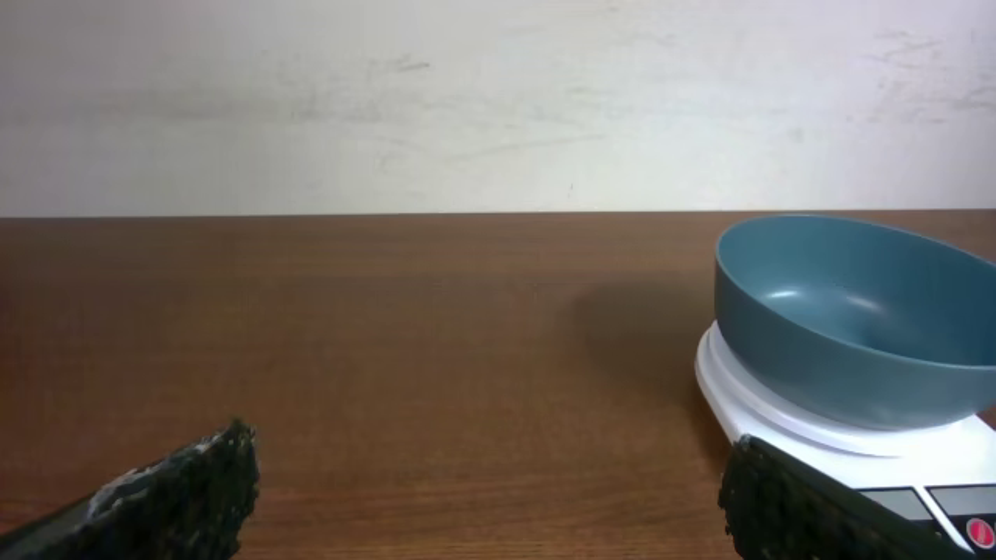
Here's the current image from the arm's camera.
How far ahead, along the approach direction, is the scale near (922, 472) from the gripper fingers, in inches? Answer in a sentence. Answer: In the pointing direction, the distance still to close between the jaws and the scale near (922, 472) is 5.0 in.
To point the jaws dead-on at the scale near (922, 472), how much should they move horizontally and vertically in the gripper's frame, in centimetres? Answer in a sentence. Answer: To center the scale near (922, 472) on the tool axis, the gripper moves 22.8 cm right and 13.8 cm down.
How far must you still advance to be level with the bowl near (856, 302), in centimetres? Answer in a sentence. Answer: In the pointing direction, the distance still to close between the jaws and the bowl near (856, 302) is 24.3 cm.
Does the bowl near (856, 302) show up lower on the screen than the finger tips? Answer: No.
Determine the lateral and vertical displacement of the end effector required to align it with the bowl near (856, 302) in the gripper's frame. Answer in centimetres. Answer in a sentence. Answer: To center the bowl near (856, 302) on the tool axis, the gripper moves 25.5 cm right and 9.9 cm down.
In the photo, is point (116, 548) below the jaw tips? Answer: Yes.
